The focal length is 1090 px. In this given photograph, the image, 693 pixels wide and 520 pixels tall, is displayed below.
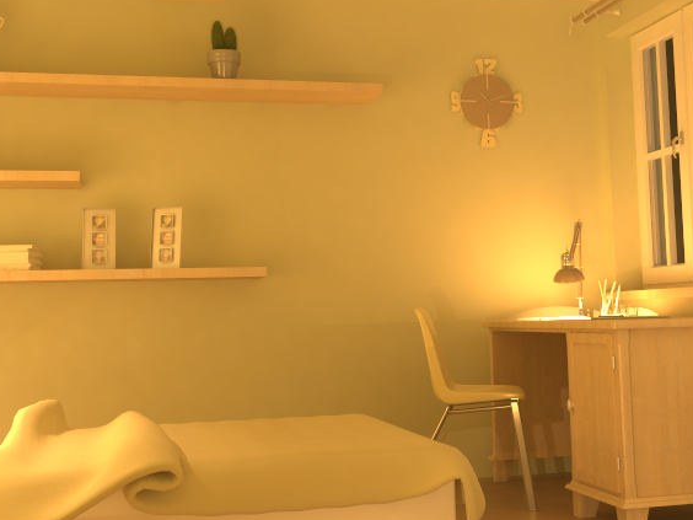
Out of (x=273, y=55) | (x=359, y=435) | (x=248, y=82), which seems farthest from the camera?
(x=273, y=55)

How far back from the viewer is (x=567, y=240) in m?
5.23

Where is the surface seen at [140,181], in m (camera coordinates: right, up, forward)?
(-0.90, 0.35, 4.84)

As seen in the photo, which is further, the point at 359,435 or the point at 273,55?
the point at 273,55

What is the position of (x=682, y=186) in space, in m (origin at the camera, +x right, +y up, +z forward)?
(1.51, 0.33, 4.80)

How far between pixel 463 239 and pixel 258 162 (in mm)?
1025

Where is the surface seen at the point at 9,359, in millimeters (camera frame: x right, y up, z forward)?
(-1403, -410, 4696)

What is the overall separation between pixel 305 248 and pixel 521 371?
1133 millimetres

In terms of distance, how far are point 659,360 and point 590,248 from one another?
1.59 m

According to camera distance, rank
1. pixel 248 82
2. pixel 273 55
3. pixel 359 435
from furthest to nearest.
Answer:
pixel 273 55 > pixel 248 82 > pixel 359 435

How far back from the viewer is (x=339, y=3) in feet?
16.6

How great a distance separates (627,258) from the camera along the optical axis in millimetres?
5231

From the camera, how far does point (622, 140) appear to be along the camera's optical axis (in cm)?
526

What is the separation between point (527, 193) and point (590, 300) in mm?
602

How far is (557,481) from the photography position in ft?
16.1

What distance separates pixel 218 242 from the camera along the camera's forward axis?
4893 millimetres

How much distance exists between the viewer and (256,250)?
16.2 ft

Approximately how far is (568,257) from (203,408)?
1720 mm

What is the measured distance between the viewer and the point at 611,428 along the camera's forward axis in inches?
146

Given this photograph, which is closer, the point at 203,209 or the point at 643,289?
the point at 203,209

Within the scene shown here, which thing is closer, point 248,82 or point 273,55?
point 248,82

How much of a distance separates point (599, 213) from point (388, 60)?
1270mm

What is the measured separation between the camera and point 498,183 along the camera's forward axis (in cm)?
517
